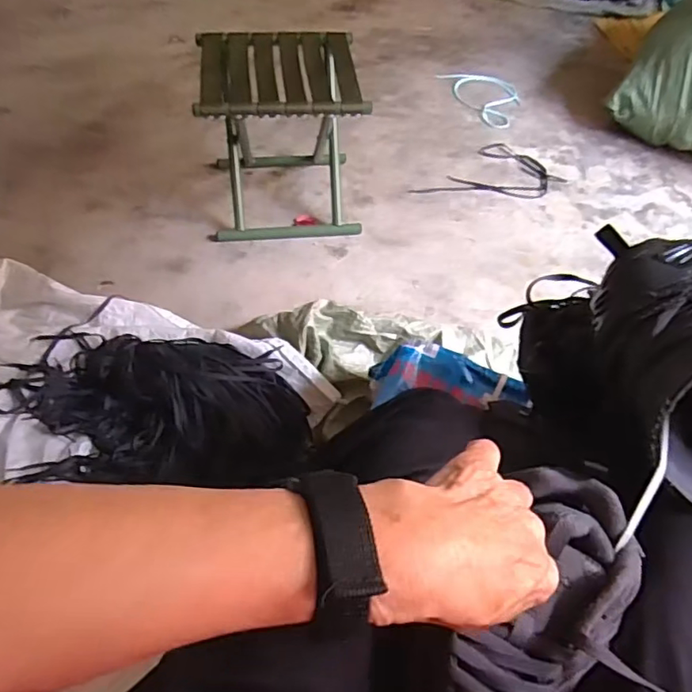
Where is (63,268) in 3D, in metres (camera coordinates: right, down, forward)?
(-0.564, -0.154, 1.110)

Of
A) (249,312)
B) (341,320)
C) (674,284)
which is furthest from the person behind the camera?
(249,312)

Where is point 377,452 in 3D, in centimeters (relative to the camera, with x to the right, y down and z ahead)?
(2.4, 8.3, 43.2)

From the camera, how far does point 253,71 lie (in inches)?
40.68

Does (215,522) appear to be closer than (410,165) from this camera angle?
Yes

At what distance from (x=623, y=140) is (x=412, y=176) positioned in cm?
59.5

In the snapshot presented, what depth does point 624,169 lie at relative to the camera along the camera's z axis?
140.0cm

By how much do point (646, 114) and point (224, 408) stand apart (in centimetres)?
130.0

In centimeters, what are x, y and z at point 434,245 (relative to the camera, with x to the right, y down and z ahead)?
(19.1, -21.9, 120.4)

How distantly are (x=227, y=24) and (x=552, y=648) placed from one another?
1985mm

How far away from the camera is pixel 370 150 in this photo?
4.462 feet

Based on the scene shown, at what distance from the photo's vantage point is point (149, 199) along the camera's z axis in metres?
1.24

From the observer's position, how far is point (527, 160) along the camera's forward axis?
4.601ft

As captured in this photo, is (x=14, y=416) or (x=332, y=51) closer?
(x=14, y=416)

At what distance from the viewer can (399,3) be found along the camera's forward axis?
183.6cm

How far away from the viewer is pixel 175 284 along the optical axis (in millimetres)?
1101

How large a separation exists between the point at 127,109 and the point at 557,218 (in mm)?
1142

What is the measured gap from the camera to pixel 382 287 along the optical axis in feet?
3.70

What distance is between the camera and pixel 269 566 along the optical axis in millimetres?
189

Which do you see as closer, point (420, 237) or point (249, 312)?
point (249, 312)

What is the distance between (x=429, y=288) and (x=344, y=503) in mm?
951

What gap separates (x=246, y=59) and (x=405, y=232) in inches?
18.40

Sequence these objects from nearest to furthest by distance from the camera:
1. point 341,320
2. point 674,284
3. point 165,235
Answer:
1. point 674,284
2. point 341,320
3. point 165,235
